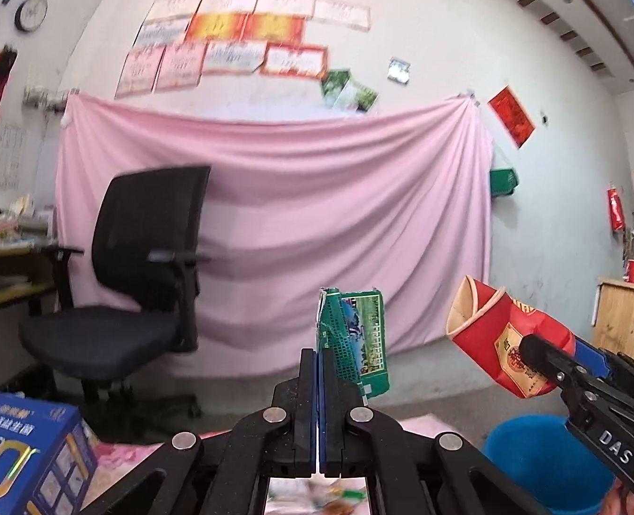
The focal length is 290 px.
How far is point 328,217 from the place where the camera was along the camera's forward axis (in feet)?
3.44

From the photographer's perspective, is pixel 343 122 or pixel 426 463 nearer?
pixel 426 463

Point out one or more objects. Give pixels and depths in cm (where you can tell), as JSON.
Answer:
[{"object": "blue bin", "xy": [542, 465]}, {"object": "green wrapper", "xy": [354, 342], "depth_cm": 14.5}, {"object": "crushed red paper cup", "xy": [500, 338], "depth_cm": 14.1}]

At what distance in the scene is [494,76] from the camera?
1269mm

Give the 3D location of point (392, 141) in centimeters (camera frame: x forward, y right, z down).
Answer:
(109.9, 30.9, -48.2)

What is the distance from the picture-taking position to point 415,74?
1163 millimetres

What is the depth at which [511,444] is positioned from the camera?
1.106 feet

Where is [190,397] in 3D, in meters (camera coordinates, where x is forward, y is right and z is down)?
(1.002, -0.520, 0.564)

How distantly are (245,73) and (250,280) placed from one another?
0.87m

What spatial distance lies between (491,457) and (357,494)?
220mm

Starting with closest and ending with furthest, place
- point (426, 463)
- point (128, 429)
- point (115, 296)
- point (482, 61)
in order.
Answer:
point (426, 463) → point (128, 429) → point (115, 296) → point (482, 61)

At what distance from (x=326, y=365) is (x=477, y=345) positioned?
0.306 ft

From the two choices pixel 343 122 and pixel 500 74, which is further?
pixel 500 74

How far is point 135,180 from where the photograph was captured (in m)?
0.87

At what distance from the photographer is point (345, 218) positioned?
1.06 metres

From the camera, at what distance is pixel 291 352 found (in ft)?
3.38

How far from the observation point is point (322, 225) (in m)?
1.05

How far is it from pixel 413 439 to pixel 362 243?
1.04 metres
